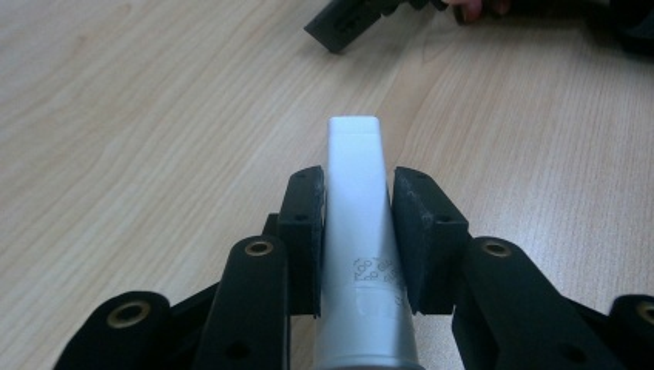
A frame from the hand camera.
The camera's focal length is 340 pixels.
- point <482, 247> depth from viewpoint (inches): 2.9
- farther target (point <67, 130>, point <482, 292>): point <67, 130>
- shallower of point <559, 45> and point <91, 190>: point <91, 190>
- point <508, 215> distance to camera (inches): 5.8
- point <583, 170> depth value (inches): 6.2
